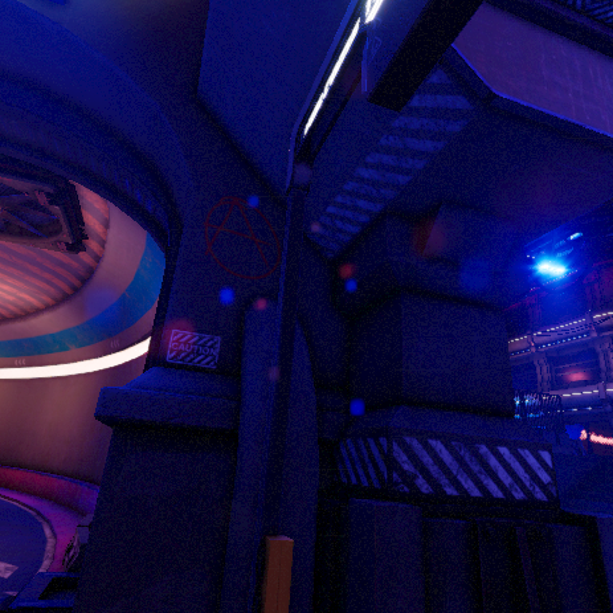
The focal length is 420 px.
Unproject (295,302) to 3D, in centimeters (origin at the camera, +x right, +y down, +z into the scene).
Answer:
(-12, -5, 475)

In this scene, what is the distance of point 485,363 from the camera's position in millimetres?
7297

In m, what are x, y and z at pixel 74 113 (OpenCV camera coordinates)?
(-6.24, -5.22, 11.08)

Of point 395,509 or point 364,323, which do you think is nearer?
point 395,509

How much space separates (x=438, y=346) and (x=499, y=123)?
136 inches

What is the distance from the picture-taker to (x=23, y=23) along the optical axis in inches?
359

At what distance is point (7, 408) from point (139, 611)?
34316mm

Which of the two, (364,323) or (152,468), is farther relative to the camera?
(364,323)

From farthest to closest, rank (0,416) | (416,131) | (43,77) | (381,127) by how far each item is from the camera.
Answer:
(0,416) → (43,77) → (381,127) → (416,131)

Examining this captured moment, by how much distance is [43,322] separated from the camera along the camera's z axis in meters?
29.0

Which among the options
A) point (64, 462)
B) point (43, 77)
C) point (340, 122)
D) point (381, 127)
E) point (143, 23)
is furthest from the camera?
point (64, 462)

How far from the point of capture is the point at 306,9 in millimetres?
6011

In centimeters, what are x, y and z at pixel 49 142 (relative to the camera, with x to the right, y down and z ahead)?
(-751, -481, 1203)

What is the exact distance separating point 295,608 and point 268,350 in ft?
11.7

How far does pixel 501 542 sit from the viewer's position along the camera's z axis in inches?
217

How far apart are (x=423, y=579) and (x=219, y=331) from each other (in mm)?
5025

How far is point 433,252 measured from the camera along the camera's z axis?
7245 mm

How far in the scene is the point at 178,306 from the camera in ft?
26.0

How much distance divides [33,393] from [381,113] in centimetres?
3502

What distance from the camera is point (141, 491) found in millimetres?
6480

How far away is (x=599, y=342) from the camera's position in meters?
28.4

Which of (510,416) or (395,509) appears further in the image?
(510,416)

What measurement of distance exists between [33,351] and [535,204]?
118ft
